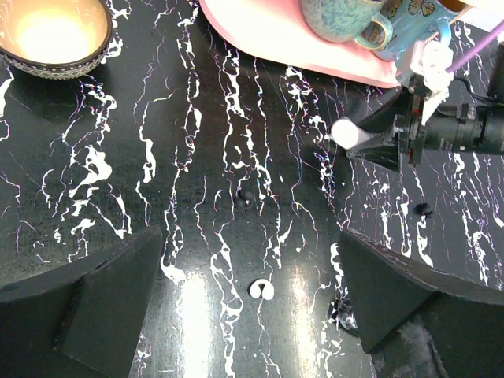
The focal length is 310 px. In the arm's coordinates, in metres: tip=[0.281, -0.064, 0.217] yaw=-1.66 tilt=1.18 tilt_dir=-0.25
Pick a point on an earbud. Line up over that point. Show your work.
Earbud: pixel (261, 287)
Where the gripper would land: (176, 258)
Offset right in the picture ≈ 0.101 m
Offset up in the picture ≈ -0.029 m
Picture right, in the arm's axes = (cos(yaw), sin(yaw)) = (cos(-1.66), sin(-1.66)) = (-0.089, -0.996)
Picture up, in the arm's axes = (-sin(yaw), cos(yaw)) = (0.996, -0.089)
Move = offset right * picture right + offset up * picture up = 0.101 * (-0.089, -0.996) + (-0.029) * (0.996, -0.089) = (-0.038, -0.098) m
New position = tip + move = (0.281, -0.064) + (-0.038, -0.098) = (0.243, -0.162) m
Distance to move = sqrt((-0.038)^2 + (-0.098)^2) = 0.105 m
Already lined up (within 0.02 m)? 0.105 >= 0.02, so no
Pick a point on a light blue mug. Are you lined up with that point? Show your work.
Light blue mug: pixel (336, 20)
Where the gripper would land: (176, 258)
Offset right in the picture ≈ 0.172 m
Offset up in the picture ≈ 0.319 m
Picture right, in the arm's axes = (cos(yaw), sin(yaw)) = (cos(-1.66), sin(-1.66)) = (-0.089, -0.996)
Picture up, in the arm's axes = (-sin(yaw), cos(yaw)) = (0.996, -0.089)
Move = offset right * picture right + offset up * picture up = 0.172 * (-0.089, -0.996) + 0.319 * (0.996, -0.089) = (0.302, -0.200) m
New position = tip + move = (0.281, -0.064) + (0.302, -0.200) = (0.583, -0.264) m
Distance to move = sqrt(0.302^2 + (-0.200)^2) = 0.362 m
Lined up (within 0.02 m)? 0.362 >= 0.02, so no
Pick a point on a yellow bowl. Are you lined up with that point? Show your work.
Yellow bowl: pixel (57, 39)
Where the gripper would land: (176, 258)
Offset right in the picture ≈ -0.145 m
Offset up in the picture ≈ 0.212 m
Picture right, in the arm's axes = (cos(yaw), sin(yaw)) = (cos(-1.66), sin(-1.66)) = (-0.089, -0.996)
Picture up, in the arm's axes = (-sin(yaw), cos(yaw)) = (0.996, -0.089)
Move = offset right * picture right + offset up * picture up = -0.145 * (-0.089, -0.996) + 0.212 * (0.996, -0.089) = (0.224, 0.126) m
New position = tip + move = (0.281, -0.064) + (0.224, 0.126) = (0.505, 0.062) m
Distance to move = sqrt(0.224^2 + 0.126^2) = 0.257 m
Lined up (within 0.02 m)? 0.257 >= 0.02, so no
